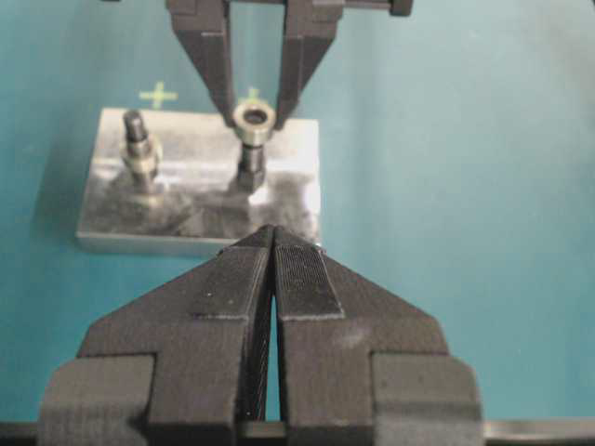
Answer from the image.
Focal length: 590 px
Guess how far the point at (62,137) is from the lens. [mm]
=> 421 millimetres
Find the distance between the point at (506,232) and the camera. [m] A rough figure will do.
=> 0.41 metres
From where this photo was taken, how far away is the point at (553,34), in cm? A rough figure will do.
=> 52 centimetres
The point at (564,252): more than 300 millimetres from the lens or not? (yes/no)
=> yes
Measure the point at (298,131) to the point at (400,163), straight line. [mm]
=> 80 millimetres
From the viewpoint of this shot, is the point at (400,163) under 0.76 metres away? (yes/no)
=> yes
